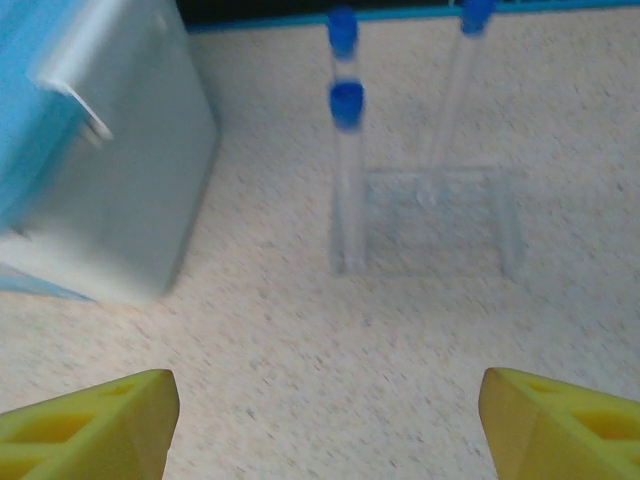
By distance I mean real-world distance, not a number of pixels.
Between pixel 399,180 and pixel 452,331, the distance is 0.13 meters.
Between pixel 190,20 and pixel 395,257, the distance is 0.41 meters.
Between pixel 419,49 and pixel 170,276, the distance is 0.34 meters.
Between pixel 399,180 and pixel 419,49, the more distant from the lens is pixel 419,49.
